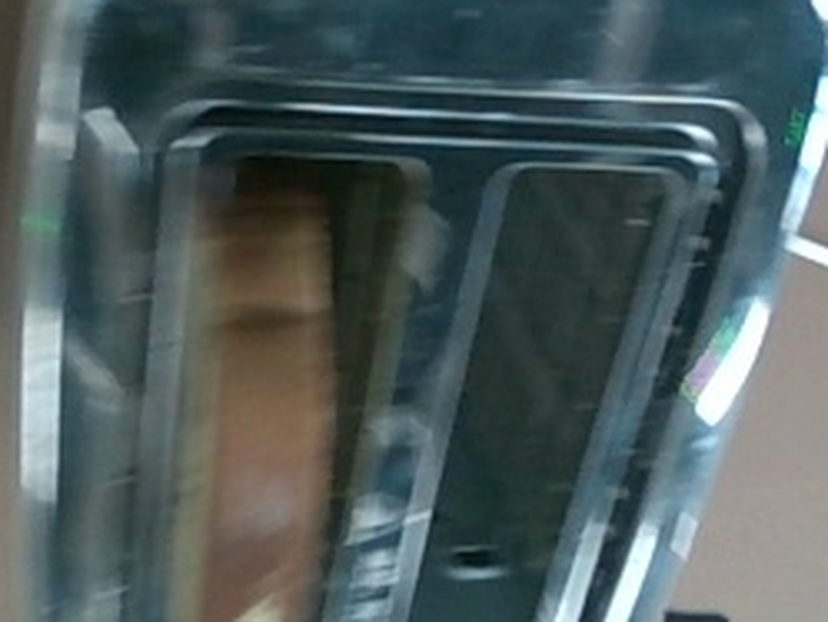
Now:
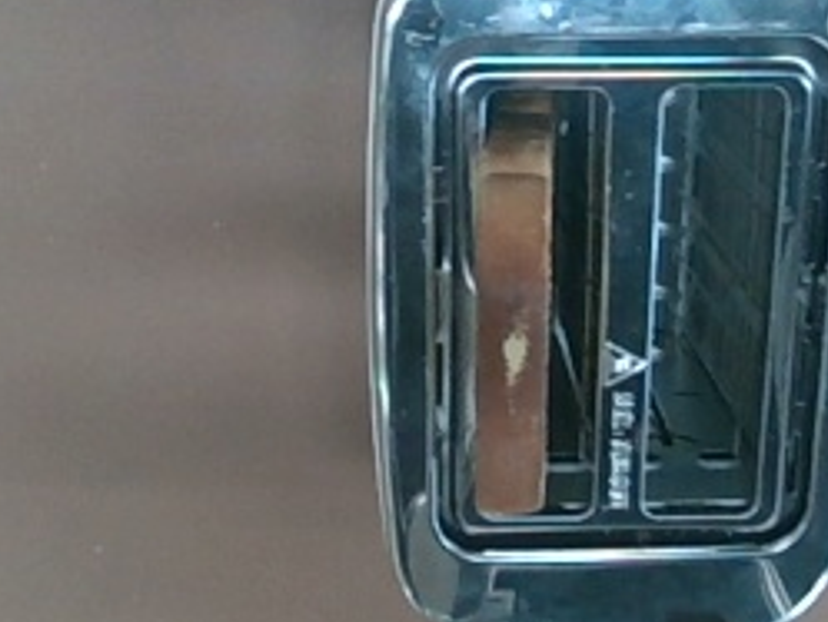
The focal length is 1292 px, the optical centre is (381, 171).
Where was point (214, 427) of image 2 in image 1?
out of view
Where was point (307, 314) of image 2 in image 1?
out of view
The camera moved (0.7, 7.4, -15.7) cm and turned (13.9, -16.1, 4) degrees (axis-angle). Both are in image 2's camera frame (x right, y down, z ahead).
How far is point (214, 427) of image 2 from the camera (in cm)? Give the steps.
Same point in image 1: out of view, so can't triangulate
Estimated depth ≈ 59.9 cm
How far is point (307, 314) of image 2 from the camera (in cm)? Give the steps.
Same point in image 1: out of view, so can't triangulate
Estimated depth ≈ 58.5 cm
